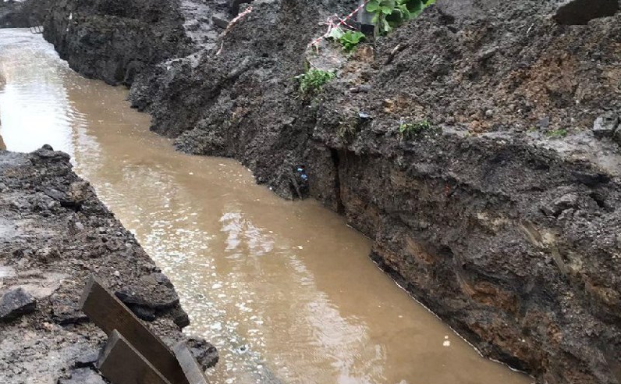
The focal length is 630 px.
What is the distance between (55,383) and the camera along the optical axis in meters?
3.44

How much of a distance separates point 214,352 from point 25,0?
79.7 feet

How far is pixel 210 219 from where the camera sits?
856cm

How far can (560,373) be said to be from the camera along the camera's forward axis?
16.8 feet

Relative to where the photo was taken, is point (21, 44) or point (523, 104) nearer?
point (523, 104)

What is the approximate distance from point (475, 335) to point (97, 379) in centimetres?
376

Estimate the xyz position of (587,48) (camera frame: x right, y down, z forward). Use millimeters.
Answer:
(2696, -1393, 6391)

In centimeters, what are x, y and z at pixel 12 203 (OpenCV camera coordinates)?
(-274, 10, 566)

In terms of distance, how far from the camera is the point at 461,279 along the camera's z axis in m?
6.14

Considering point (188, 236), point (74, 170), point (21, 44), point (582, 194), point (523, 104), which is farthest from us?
point (21, 44)

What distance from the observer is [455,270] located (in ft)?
20.6

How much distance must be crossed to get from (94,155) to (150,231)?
11.8 ft

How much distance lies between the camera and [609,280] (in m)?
4.61

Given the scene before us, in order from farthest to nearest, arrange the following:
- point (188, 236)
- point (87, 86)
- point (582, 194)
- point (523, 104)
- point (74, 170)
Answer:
point (87, 86)
point (74, 170)
point (188, 236)
point (523, 104)
point (582, 194)

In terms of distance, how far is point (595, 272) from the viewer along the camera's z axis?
4.73m

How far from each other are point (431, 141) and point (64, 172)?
3.87m

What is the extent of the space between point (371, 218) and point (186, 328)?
2922mm

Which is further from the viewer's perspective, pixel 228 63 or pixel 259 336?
pixel 228 63

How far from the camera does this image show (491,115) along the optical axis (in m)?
6.60

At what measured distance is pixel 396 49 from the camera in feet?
28.3

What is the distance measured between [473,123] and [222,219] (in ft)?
12.0

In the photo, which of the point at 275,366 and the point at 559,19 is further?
the point at 559,19

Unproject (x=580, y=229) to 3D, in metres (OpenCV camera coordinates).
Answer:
(2.07, 0.29, 4.95)
